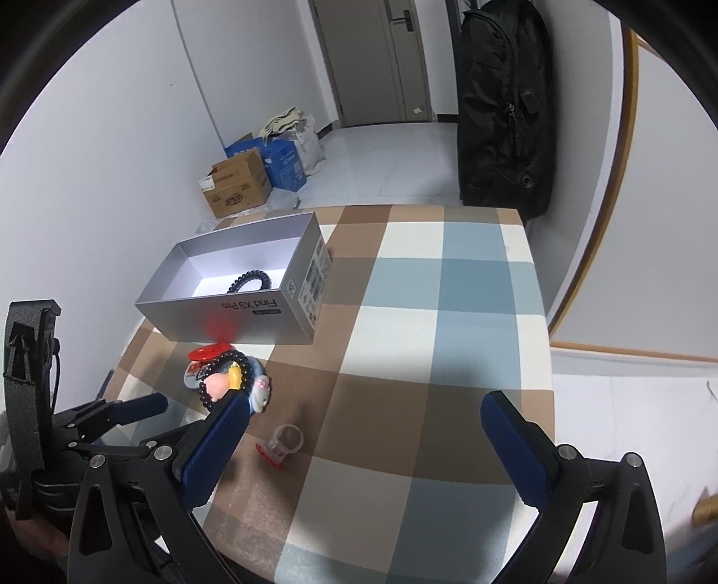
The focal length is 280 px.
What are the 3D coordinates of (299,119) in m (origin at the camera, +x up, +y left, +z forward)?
(1.014, 0.349, 1.172)

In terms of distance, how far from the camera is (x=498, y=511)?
113 mm

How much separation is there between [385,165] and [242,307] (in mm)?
1461

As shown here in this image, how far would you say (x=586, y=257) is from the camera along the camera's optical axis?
294mm

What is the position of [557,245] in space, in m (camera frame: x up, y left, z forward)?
(0.109, -0.314, 0.367)

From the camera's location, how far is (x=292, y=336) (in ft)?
0.680

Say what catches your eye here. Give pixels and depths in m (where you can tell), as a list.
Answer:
- grey open box (252, 310): 0.187 m
- black bead bracelet (223, 373)
- black backpack (507, 108): 0.275 m
- black coil band (250, 282)

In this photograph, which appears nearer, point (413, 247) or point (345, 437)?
point (345, 437)

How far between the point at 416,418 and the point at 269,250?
8.21 inches

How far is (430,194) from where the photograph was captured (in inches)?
43.85

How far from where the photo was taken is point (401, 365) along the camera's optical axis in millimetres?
188

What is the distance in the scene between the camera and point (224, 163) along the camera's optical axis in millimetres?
1012

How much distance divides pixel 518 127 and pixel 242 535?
0.537 m

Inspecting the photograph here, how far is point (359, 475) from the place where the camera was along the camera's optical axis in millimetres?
145

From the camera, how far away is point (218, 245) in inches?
10.33

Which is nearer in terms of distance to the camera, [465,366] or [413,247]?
[465,366]

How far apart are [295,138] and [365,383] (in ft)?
4.848

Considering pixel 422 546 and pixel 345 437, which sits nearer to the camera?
pixel 422 546
